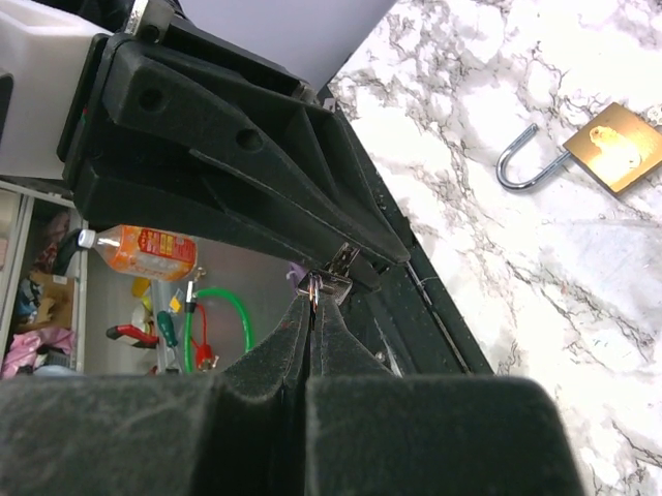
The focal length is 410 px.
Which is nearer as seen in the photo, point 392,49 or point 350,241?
point 350,241

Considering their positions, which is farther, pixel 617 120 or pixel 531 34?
pixel 531 34

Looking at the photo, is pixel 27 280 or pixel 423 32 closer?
pixel 423 32

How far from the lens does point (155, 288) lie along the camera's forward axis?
931mm

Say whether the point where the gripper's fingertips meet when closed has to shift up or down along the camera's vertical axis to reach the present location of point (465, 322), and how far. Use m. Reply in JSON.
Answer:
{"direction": "down", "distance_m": 0.052}

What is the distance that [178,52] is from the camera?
0.438 ft

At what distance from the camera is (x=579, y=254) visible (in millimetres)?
340

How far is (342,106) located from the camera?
613 millimetres

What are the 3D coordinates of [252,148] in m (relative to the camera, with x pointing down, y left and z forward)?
(-0.036, 0.028, 0.142)

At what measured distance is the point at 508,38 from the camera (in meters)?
0.438

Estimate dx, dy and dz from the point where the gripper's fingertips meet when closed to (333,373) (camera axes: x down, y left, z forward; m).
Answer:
(0.004, -0.006, -0.072)

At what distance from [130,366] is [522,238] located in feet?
8.726

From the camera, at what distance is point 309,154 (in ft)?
0.555

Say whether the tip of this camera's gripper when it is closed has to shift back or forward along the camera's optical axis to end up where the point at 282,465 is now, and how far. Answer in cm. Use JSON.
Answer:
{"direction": "back", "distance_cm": 9.0}

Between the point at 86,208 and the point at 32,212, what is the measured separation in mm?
2891

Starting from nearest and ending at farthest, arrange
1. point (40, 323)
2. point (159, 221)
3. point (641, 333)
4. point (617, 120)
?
point (159, 221) < point (641, 333) < point (617, 120) < point (40, 323)

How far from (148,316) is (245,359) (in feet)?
8.577

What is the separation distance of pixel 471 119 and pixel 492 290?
194 millimetres

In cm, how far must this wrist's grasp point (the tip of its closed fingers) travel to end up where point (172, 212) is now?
6.4

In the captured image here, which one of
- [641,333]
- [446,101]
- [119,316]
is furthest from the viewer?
[119,316]

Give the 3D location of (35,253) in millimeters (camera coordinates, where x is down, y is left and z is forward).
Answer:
(20, 1711, 2304)

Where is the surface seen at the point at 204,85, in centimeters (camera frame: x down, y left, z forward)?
(-5.5, 4.3, 13.5)

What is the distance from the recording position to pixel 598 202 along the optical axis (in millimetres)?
340

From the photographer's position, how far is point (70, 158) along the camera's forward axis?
0.139 metres

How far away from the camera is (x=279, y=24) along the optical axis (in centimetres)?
60.7

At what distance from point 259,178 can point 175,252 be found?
2.269 ft

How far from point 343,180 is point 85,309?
2.360 m
